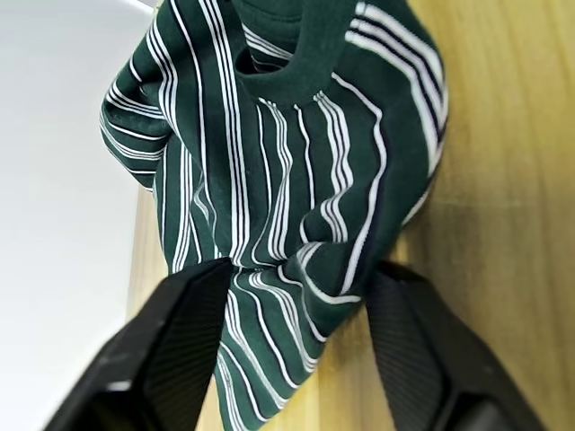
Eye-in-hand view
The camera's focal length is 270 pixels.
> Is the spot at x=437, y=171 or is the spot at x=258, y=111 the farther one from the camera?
The spot at x=258, y=111
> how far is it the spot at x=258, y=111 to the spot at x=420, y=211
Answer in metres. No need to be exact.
Approximately 0.09 metres
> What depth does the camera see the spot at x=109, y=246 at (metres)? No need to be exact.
Approximately 0.62 metres
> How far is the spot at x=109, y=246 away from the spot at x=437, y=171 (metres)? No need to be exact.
Approximately 0.70 metres
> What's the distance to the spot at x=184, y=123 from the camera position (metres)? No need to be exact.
Approximately 0.17 metres
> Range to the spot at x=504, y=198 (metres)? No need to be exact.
Approximately 0.08 metres
